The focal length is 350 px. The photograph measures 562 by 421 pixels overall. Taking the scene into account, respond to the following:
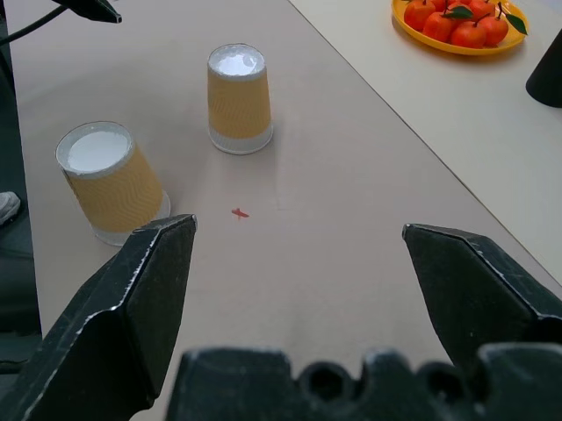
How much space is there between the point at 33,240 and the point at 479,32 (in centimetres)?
55.8

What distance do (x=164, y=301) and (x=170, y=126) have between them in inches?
12.89

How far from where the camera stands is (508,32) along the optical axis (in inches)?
18.85

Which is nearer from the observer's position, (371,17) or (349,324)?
(349,324)

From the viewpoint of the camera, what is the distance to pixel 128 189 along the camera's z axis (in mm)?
254

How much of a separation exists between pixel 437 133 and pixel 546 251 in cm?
15.8

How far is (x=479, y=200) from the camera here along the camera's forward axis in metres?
0.334

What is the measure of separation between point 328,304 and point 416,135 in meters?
0.224

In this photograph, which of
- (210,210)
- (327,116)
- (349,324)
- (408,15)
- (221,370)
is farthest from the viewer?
(408,15)

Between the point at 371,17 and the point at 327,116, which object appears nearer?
the point at 327,116

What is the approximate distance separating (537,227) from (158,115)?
39.3cm

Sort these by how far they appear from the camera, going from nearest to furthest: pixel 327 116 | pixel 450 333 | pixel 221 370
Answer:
pixel 221 370 < pixel 450 333 < pixel 327 116

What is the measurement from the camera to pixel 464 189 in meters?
0.340

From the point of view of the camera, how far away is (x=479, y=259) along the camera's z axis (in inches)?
2.76

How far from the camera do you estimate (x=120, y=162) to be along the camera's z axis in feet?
0.786

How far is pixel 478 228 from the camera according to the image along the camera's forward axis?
31.5 centimetres

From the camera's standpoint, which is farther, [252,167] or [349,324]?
[252,167]

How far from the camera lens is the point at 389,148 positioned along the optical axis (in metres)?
0.369

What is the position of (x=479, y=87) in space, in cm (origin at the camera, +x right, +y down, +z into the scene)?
(25.8, -15.4, 43.7)

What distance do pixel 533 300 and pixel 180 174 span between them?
0.310 m

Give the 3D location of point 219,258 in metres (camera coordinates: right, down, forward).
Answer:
(-0.047, 0.041, 0.287)

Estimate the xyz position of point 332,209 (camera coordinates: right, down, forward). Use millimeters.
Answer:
(51, 1, 321)

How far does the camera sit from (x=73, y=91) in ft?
1.280
